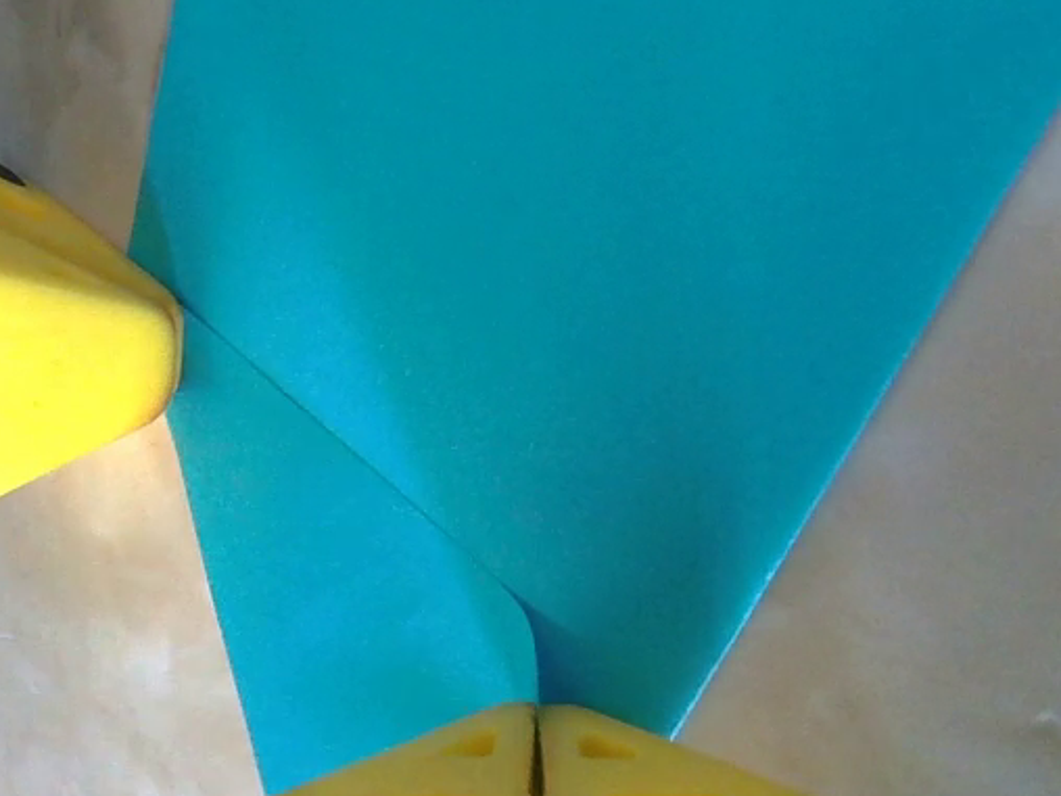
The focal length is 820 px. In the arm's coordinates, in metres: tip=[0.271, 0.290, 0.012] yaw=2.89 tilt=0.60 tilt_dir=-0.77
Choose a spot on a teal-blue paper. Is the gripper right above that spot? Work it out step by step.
Teal-blue paper: at (579, 226)
Going straight down, the gripper lands at: (552, 734)
Error right in the image ≈ 0.004 m
Error up in the image ≈ 0.058 m
Image right, in the arm's axes = (cos(yaw), sin(yaw)) = (cos(2.89), sin(2.89)) = (-0.969, 0.249)
Image up, in the arm's axes = (-sin(yaw), cos(yaw)) = (-0.249, -0.969)
Move = error right × image right + error up × image up = 0.004 × (-0.969, 0.249) + 0.058 × (-0.249, -0.969) = (-0.018, -0.055) m
New position = tip + move = (0.271, 0.290) + (-0.018, -0.055) = (0.253, 0.235) m
Length of the move = √((-0.018)² + (-0.055)²) = 0.058 m
Lined up (within 0.02 m)? 0.058 ≥ 0.02, so no
